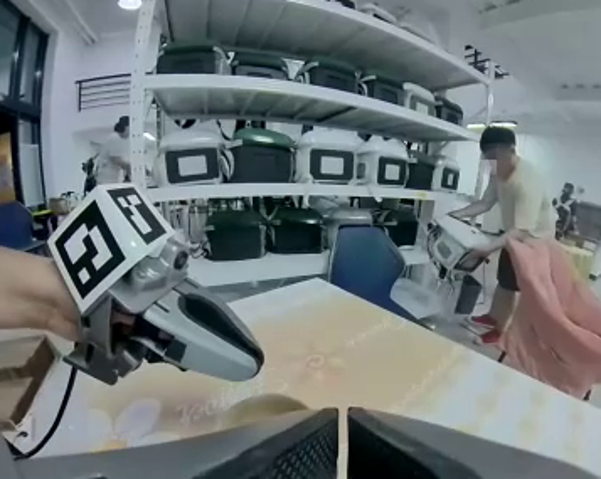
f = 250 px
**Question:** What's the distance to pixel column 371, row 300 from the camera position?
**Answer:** 130.3 cm.

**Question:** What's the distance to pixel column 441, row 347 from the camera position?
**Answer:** 41.4 cm.

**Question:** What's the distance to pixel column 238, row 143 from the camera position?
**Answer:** 111.4 cm.

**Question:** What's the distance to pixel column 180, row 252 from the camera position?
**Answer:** 22.5 cm.

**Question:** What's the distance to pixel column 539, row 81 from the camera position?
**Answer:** 234.1 cm.

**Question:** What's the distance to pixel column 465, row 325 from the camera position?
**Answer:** 181.8 cm.

